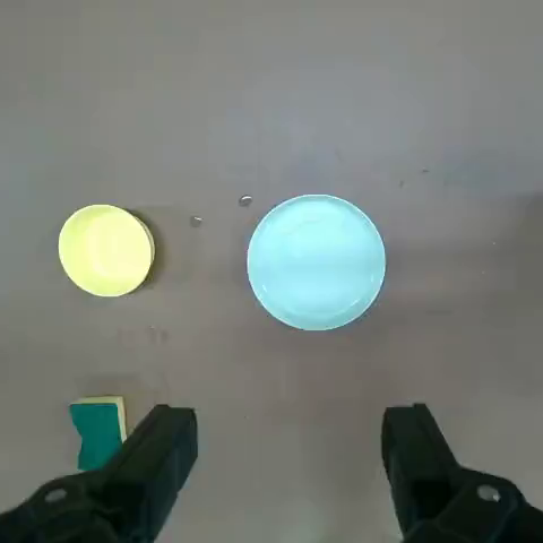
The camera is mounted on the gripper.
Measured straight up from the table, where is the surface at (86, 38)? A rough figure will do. ~0 millimeters
